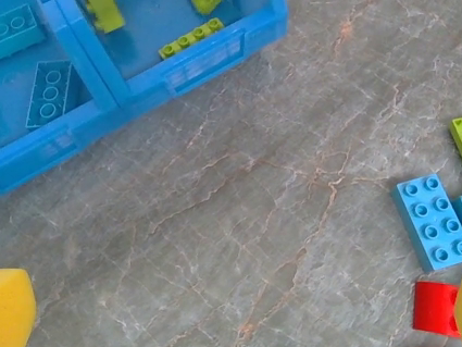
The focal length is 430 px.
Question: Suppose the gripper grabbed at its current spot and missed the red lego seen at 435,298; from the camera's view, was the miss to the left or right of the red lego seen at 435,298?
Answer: left

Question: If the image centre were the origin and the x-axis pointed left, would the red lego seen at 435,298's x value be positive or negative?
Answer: negative

